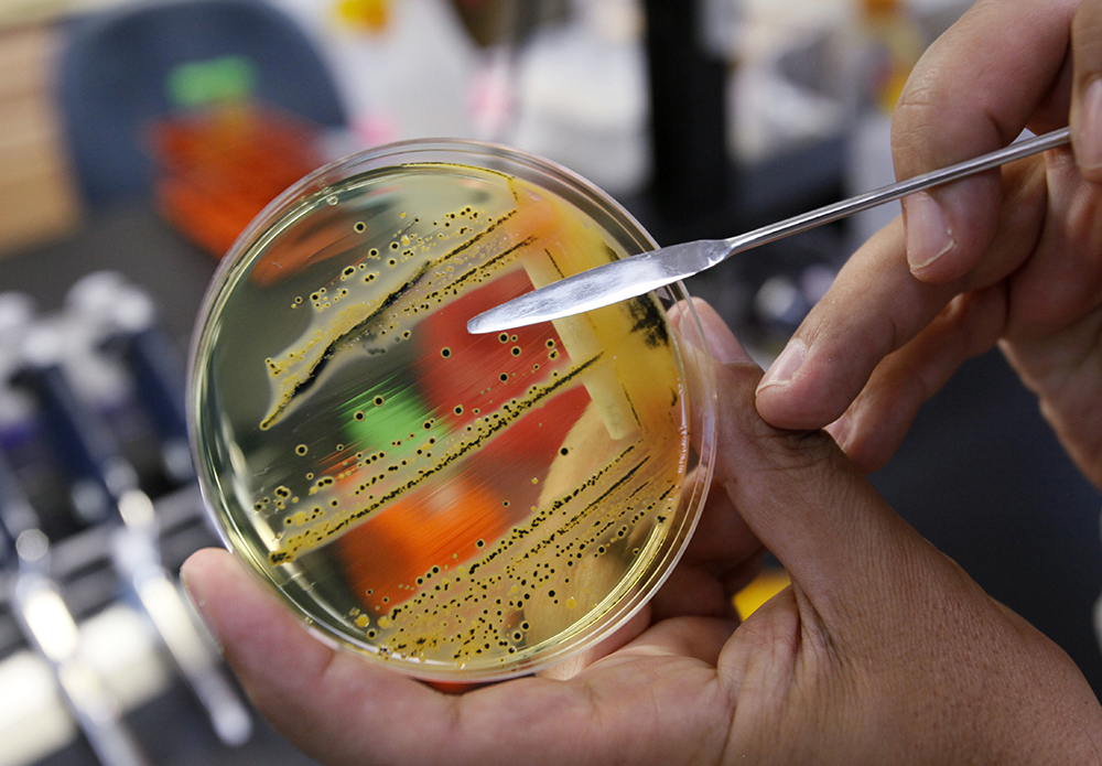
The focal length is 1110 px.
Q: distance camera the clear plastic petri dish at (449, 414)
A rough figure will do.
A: The camera is 19 cm from the clear plastic petri dish at (449, 414).
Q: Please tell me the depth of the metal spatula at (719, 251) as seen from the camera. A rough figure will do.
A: I'd estimate 18 cm.
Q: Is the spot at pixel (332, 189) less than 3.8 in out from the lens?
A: No
